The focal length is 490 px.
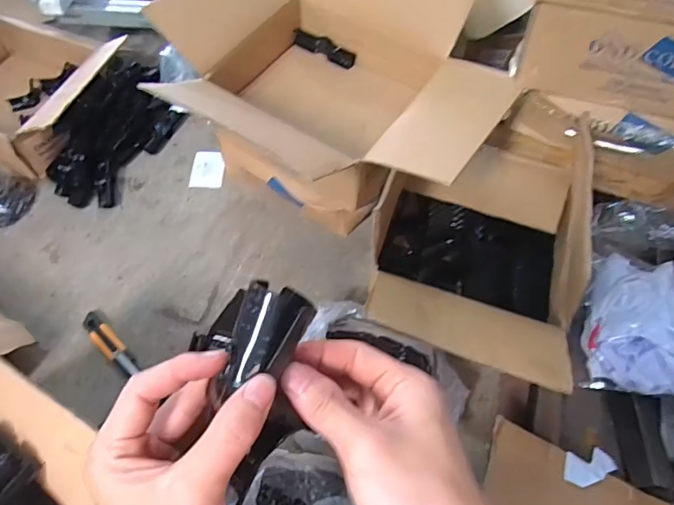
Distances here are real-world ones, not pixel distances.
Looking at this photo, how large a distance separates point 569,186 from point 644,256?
204 mm

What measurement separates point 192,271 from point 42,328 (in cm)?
27.9

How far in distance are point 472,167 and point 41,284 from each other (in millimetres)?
806

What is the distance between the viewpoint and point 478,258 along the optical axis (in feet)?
2.78

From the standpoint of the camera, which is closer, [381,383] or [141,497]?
[141,497]

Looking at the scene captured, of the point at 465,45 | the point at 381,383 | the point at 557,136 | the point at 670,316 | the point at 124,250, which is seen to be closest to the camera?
the point at 381,383

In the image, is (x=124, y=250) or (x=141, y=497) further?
(x=124, y=250)

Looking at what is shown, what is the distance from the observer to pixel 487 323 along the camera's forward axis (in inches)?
26.95

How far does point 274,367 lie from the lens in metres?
0.25

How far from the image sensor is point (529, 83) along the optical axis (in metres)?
0.75

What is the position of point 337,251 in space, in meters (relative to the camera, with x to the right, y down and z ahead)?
(-0.002, -0.002, 0.926)

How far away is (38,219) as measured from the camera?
36.88 inches

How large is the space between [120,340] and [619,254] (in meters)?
0.85

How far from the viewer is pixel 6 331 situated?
0.73 meters

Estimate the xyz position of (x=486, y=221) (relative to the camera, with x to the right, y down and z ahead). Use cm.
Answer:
(25.3, -5.2, 85.8)

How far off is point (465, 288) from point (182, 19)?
2.067ft

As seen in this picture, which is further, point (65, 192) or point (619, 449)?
point (65, 192)

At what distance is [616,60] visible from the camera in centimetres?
67.6

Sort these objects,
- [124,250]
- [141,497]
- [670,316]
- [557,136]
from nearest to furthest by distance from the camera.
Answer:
[141,497] < [670,316] < [557,136] < [124,250]

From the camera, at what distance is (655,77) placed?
2.202ft

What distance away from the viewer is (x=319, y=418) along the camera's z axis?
25.3 cm

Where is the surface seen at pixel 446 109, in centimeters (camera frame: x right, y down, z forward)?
(15.9, -21.0, 73.4)

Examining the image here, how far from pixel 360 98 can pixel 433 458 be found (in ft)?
2.54
